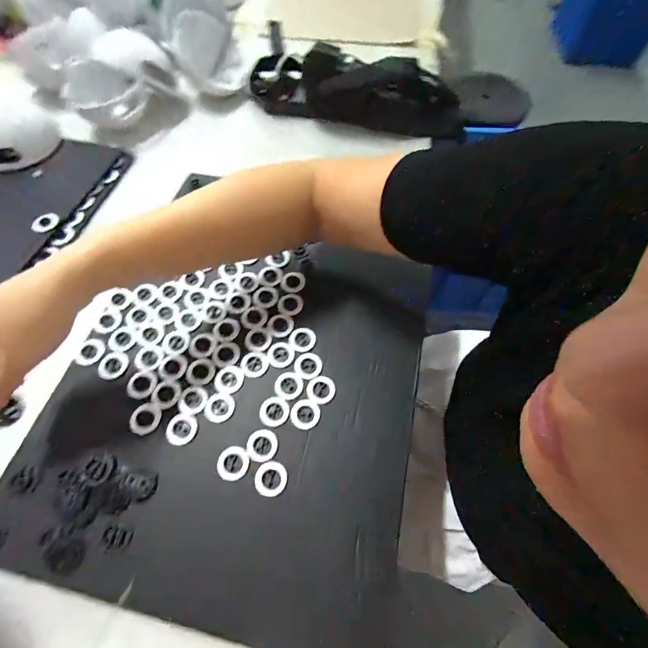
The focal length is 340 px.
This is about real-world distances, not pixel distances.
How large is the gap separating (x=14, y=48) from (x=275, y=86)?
394 millimetres

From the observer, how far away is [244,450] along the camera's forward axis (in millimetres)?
320

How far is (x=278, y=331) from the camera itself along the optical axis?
14.98 inches

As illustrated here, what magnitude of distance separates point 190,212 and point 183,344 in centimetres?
14.4

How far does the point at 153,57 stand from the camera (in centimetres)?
51.4

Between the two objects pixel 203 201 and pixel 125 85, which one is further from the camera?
pixel 125 85

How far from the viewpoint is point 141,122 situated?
1.824 ft

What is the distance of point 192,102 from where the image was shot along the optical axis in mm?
568

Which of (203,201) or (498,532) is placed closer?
(203,201)

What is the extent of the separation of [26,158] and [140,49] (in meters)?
0.223

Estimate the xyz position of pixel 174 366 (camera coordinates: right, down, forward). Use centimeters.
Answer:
(-15.8, 4.6, 36.1)

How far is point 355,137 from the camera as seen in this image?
22.99 inches

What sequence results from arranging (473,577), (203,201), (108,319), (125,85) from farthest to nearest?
(125,85), (473,577), (108,319), (203,201)

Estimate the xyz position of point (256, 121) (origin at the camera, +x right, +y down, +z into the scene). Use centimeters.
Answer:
(-11.4, -34.1, 58.5)

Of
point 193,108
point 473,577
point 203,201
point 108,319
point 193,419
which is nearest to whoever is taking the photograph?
point 203,201

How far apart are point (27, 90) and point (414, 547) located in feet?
2.861

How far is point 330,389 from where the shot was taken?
0.346m

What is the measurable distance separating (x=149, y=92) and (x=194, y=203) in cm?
38.4

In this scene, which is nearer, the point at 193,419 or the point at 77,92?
the point at 193,419

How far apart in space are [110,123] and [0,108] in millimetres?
164

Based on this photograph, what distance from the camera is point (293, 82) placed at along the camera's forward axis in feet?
1.905

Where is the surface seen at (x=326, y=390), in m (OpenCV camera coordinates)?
(0.002, 0.069, 0.344)

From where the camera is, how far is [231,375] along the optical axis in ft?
1.163
